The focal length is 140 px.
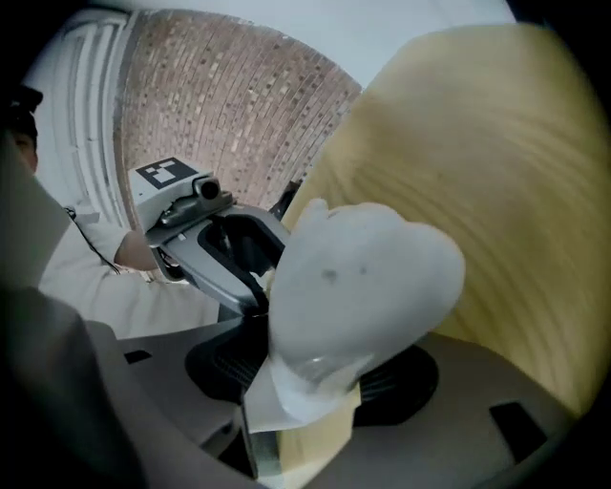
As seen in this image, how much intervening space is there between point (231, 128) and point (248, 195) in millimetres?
702

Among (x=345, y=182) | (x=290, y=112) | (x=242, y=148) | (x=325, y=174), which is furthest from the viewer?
(x=242, y=148)

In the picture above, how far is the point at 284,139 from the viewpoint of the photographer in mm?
1115

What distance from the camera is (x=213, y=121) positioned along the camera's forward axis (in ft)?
2.851

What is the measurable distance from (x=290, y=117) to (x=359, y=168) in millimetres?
1257

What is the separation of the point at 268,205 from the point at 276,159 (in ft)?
1.811

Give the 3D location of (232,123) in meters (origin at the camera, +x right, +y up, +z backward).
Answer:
(-0.618, 1.007, -0.923)

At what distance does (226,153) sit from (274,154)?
1.474ft

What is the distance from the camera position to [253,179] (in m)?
1.363

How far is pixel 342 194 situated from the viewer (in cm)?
19.3

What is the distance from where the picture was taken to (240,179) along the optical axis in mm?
1333

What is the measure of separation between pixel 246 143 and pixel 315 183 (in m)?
1.260

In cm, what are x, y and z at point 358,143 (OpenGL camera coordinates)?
(7.7, 14.7, -18.1)

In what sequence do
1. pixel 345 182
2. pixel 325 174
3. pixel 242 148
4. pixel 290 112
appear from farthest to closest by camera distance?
pixel 242 148 → pixel 290 112 → pixel 325 174 → pixel 345 182

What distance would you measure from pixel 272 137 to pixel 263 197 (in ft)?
2.131

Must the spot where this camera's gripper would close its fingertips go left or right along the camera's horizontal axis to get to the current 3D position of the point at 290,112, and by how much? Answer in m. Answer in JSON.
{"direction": "left", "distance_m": 0.120}

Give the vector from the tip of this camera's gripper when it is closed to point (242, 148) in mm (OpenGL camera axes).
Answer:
(-566, 917, -1001)

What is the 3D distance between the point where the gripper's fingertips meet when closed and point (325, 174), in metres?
0.225

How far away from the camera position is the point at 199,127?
0.866 metres

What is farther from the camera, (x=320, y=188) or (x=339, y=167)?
(x=320, y=188)

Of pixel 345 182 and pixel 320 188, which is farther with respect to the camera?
pixel 320 188

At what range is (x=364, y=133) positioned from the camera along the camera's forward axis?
173 mm

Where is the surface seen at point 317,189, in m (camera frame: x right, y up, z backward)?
(0.020, 0.098, -0.250)

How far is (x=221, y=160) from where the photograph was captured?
3.781 ft

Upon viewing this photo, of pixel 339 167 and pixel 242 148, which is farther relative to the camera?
pixel 242 148

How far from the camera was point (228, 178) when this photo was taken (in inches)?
51.24
